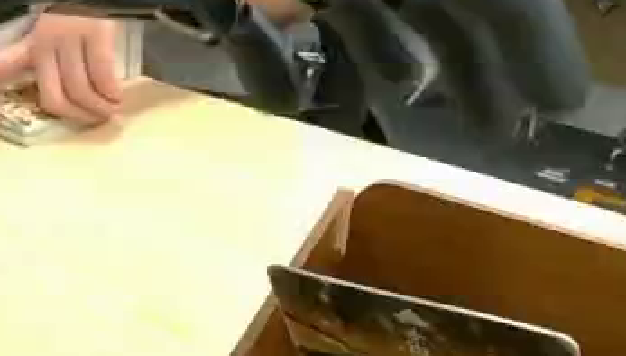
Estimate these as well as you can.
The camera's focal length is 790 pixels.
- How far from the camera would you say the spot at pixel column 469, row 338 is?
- about 11.1 cm
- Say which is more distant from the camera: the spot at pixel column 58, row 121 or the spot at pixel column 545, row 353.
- the spot at pixel column 58, row 121
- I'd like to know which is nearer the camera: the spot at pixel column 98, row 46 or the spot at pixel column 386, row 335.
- the spot at pixel column 386, row 335
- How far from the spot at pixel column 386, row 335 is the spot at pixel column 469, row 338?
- about 1.5 cm
